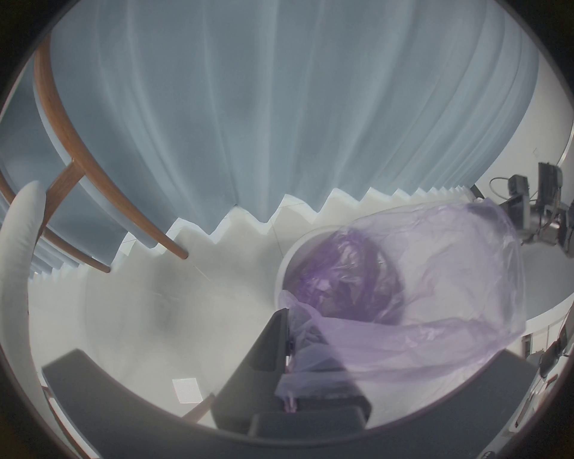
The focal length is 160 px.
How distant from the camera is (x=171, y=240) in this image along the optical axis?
350 millimetres

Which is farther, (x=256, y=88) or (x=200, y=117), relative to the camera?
(x=200, y=117)

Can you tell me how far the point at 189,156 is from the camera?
25.6 cm

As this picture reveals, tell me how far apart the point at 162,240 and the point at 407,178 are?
0.94 metres

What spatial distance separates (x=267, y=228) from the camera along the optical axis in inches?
20.39

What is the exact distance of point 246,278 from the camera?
0.43 m

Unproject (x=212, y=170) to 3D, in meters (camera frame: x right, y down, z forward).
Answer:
(-0.181, -0.145, 0.341)

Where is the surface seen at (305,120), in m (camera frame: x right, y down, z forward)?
(0.046, -0.265, 0.324)

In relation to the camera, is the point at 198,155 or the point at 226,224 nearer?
the point at 198,155

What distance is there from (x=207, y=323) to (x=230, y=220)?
1.083 ft

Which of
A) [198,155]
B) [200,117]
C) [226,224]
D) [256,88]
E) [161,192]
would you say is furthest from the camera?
[226,224]

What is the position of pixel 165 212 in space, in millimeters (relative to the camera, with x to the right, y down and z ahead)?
(-378, -54, 405)

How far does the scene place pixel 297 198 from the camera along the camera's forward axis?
1.821 feet

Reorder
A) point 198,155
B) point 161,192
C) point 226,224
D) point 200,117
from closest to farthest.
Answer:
point 200,117, point 198,155, point 161,192, point 226,224

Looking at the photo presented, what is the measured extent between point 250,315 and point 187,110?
47.9 centimetres

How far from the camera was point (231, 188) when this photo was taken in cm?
44.9

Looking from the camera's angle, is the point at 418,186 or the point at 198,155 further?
the point at 418,186

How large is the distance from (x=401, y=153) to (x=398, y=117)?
0.669 ft

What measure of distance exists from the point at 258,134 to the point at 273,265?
1.141 feet

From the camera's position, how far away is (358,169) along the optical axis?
0.48 metres

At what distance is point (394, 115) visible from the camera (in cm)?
30.4

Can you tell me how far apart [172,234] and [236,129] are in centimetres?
41.9

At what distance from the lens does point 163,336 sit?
0.31 meters
